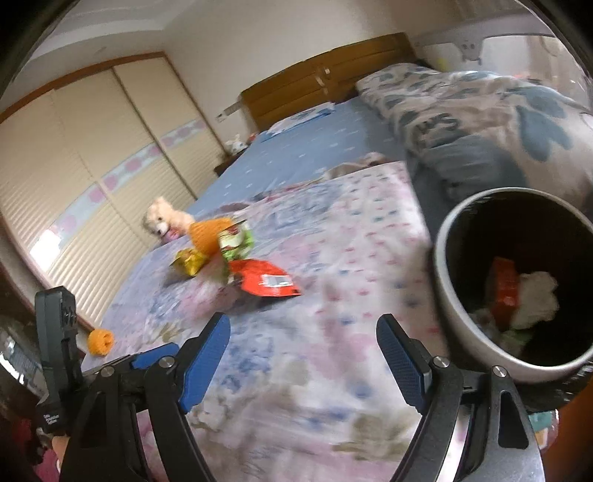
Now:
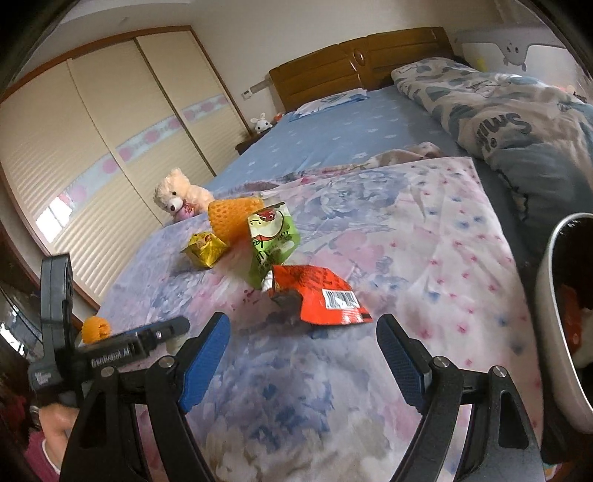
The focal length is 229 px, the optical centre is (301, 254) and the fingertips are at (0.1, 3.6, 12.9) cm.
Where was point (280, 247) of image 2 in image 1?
[240, 252]
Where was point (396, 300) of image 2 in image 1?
[317, 278]
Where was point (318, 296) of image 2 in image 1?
[257, 278]
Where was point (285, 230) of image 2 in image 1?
[246, 240]
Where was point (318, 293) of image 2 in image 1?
[257, 277]
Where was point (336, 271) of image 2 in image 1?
[280, 265]
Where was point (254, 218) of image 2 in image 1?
[224, 234]
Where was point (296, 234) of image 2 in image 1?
[253, 242]
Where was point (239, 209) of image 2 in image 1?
[213, 228]
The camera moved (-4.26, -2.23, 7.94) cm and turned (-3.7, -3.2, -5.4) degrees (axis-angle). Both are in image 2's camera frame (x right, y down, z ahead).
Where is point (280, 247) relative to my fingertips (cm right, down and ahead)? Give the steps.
Match in image 1: (240, 252)
Lens distortion: small
Corrected for the turn = (240, 252) rotated by (3.7, 3.2, 5.4) degrees = (254, 232)
Parallax in x = 254 - 280 = -26 px
Pixels from centre = 254 - 301 = -47 px
Depth = (focal length * move right - pixels from centre * move ahead) / parallax = (229 * (-4.26) - (-47) * 7.94) / (-26) = (-975.54 - (-373.18)) / (-26) = -602.36 / (-26) = 23.2 cm
Right of the camera = (x - centre x) * depth / focal length = (280 - 301) * 23.2 / 229 = -2.1 cm
Down from the camera = (y - centre y) * depth / focal length = (247 - 254) * 23.2 / 229 = -0.7 cm
From the fingertips = (right, down, depth) - fingertips = (-2.1, -0.7, 23.2) - (0.1, 3.6, 12.9) = (-2.2, -4.3, 10.3) cm
Between the fingers? no
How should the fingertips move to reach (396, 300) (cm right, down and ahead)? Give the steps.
Match in image 1: (317, 278)
Lens distortion: too large to triangulate
Depth ≈ 16.0 cm
Right of the camera ≈ 7.1 cm
Down from the camera ≈ 3.5 cm
From the fingertips = (right, down, depth) - fingertips = (7.1, 3.5, 16.0) - (0.1, 3.6, 12.9) = (7.0, -0.1, 3.1) cm
Between the fingers? no
